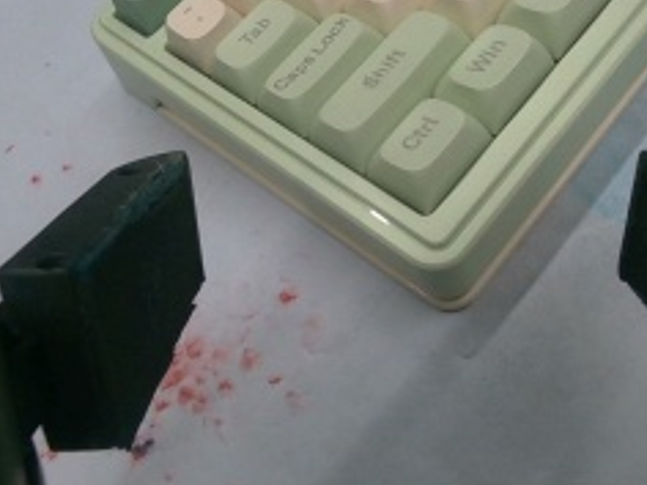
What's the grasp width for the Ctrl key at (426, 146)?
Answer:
around 2.2 cm
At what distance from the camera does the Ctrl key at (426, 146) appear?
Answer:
around 12.2 cm
